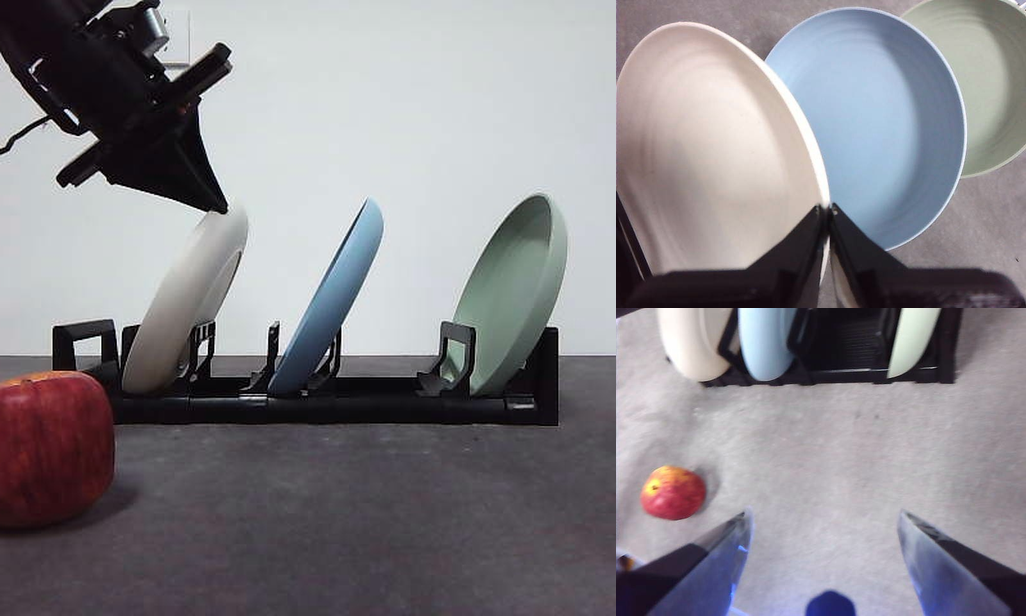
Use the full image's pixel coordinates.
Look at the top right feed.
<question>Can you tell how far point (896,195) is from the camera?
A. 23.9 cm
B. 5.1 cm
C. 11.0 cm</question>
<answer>A.</answer>
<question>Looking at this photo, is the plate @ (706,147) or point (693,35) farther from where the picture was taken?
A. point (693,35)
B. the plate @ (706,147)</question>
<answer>B.</answer>
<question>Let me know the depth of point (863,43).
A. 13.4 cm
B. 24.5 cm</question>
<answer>B.</answer>
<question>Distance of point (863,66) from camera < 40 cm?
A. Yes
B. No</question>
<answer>A.</answer>
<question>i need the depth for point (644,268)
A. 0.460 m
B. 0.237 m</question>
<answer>B.</answer>
